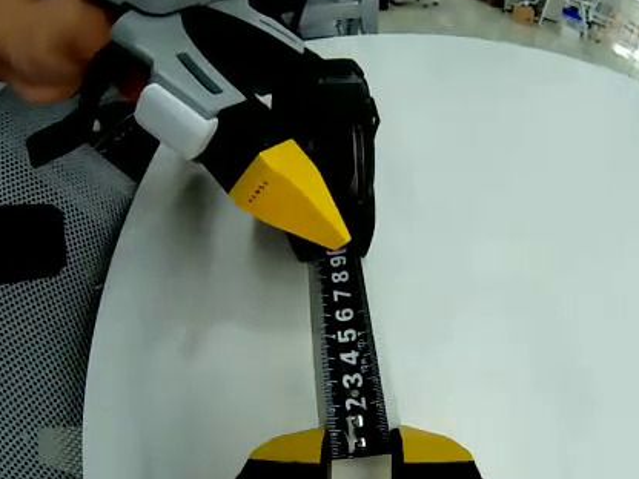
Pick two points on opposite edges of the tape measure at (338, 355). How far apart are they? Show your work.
Actual span: about 2.2 cm
Edge pixels: (320, 358), (373, 350)
Apparent span = sqrt((373 - 320)^2 + (358 - 350)^2) = 54 px
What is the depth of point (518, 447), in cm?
11.8
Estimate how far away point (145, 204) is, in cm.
19.3
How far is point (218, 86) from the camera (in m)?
0.104
